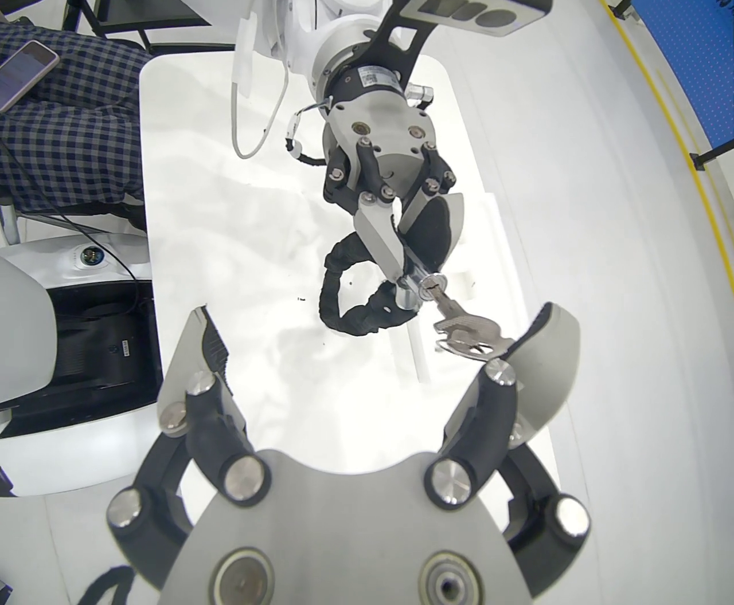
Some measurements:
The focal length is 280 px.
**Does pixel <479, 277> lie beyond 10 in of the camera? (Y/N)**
Y.

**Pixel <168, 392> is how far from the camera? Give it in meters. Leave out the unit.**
0.082

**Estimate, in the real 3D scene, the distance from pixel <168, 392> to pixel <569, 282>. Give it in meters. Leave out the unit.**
1.630

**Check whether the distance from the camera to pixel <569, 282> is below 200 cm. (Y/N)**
Y.

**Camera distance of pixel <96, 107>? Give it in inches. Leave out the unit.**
19.7

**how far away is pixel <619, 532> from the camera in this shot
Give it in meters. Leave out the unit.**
1.124

